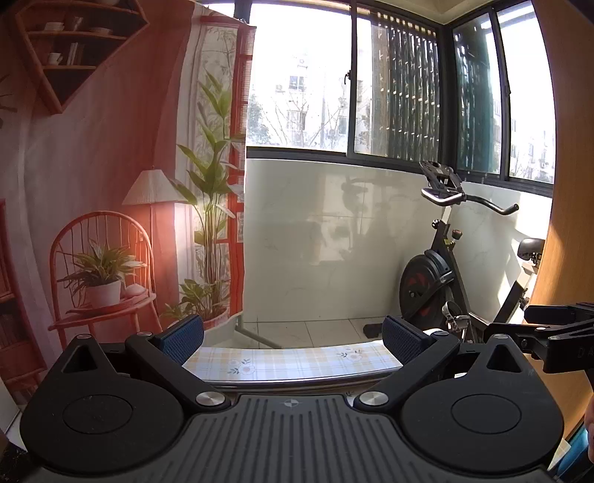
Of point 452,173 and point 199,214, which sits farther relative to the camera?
point 452,173

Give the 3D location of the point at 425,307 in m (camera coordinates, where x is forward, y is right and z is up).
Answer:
(1.339, 0.713, -0.293)

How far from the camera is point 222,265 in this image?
49.22 inches

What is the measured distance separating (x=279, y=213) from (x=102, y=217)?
950 mm

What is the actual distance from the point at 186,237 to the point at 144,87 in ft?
2.007

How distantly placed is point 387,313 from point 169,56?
1.893m

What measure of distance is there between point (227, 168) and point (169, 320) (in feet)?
2.299

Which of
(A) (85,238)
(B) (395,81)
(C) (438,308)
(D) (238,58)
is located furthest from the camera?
(B) (395,81)

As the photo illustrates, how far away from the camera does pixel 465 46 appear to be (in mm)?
1275

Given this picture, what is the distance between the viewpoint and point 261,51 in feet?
4.521

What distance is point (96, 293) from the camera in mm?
779

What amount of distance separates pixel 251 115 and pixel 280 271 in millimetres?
940

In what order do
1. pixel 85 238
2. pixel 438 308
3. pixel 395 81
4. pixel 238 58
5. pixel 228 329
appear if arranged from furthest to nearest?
1. pixel 395 81
2. pixel 228 329
3. pixel 438 308
4. pixel 238 58
5. pixel 85 238

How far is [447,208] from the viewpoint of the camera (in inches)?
48.05

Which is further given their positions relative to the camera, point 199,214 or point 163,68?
point 199,214

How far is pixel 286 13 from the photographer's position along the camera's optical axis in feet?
4.295

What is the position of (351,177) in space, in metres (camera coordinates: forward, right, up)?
(1.522, 0.342, 0.425)

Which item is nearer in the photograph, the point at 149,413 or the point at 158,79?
the point at 149,413

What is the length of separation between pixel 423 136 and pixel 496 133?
1.903ft

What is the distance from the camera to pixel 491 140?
127.1cm

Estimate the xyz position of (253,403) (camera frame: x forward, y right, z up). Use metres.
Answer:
(0.057, -0.009, -0.035)

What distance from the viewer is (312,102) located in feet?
4.984

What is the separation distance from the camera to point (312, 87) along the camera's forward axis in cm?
148.8
